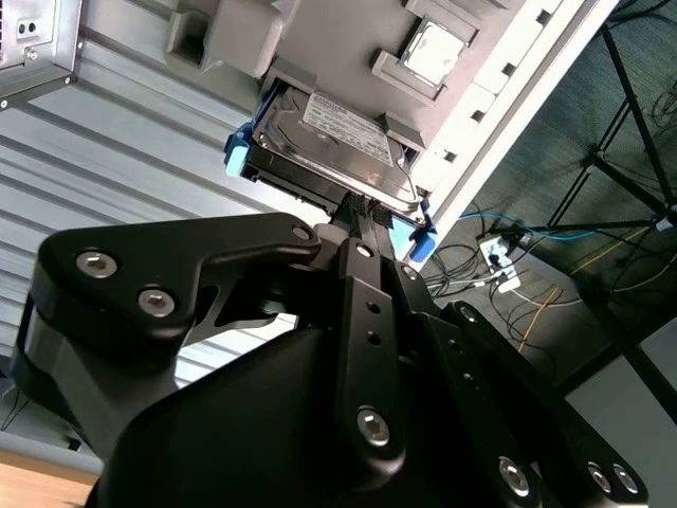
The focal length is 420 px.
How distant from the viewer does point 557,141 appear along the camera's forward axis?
3.894 ft

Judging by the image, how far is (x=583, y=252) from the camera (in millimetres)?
1367

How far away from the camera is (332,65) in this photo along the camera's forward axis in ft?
1.032

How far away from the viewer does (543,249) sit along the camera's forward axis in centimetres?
135.0

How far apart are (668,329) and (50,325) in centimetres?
143.2

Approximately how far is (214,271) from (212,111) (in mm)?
291

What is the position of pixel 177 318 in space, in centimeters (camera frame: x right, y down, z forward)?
(-2.7, 1.1, 7.1)

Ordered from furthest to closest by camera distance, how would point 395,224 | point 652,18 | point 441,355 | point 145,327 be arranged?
point 652,18 → point 395,224 → point 441,355 → point 145,327

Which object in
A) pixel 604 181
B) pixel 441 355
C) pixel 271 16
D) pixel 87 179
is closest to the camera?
pixel 441 355

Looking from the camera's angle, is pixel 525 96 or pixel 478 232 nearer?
pixel 525 96

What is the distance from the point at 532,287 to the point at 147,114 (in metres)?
1.423

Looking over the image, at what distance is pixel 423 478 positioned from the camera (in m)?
0.067

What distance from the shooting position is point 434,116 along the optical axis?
335 millimetres

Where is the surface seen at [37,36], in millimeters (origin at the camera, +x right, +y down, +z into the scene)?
(-207, -149, 287)

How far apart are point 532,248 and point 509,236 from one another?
0.090 metres

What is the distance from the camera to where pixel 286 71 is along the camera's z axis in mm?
290

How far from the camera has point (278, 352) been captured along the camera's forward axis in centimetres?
7.9

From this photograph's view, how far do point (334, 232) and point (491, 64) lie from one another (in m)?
0.257

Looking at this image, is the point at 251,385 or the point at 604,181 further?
the point at 604,181

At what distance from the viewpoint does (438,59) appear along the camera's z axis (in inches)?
11.83

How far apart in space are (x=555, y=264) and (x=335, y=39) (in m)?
1.318

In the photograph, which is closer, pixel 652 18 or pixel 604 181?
pixel 652 18

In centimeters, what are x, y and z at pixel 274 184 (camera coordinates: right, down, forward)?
(-3.1, -3.4, 21.1)
